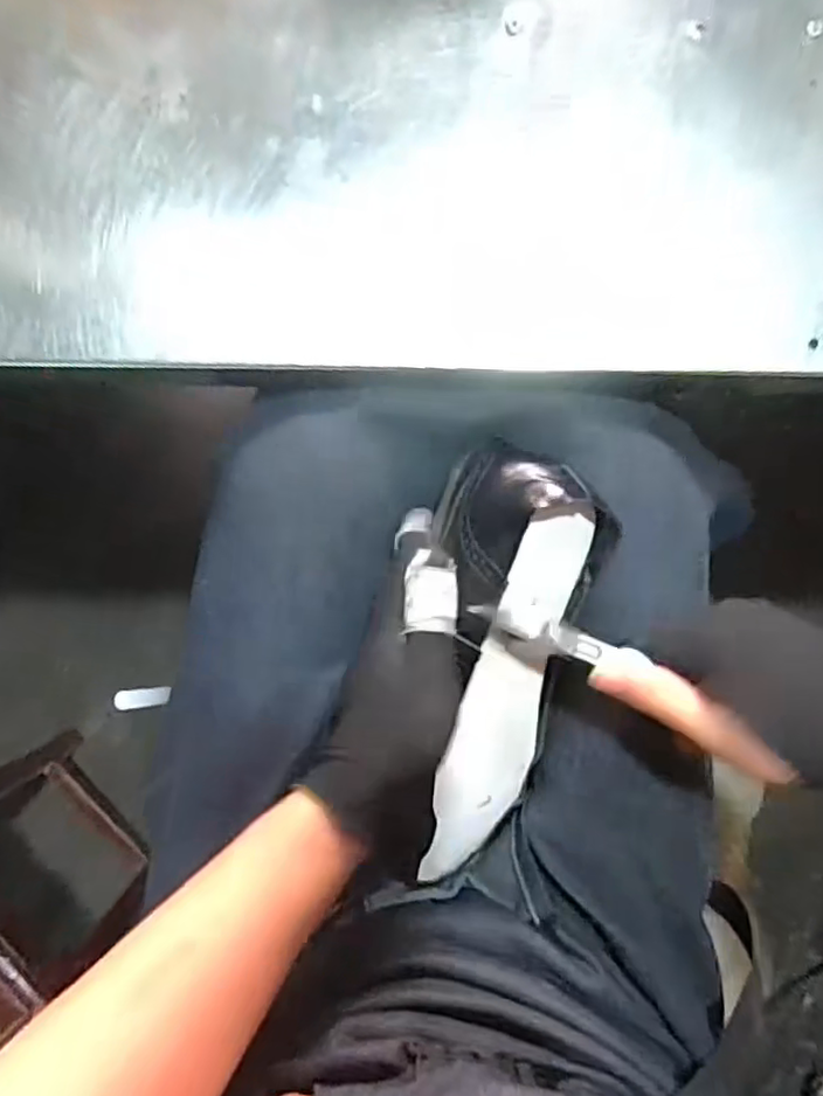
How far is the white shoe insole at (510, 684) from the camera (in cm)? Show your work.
Edge pixels: (567, 508), (438, 881)
Real size: about 21.9 cm
Size in the image = sqrt((567 - 438)^2 + (881 - 508)^2) = 395 px
Focal length: about 720 px
Depth = focal length * real size / size in the image = 720 * 21.9 / 395 = 39.9 cm
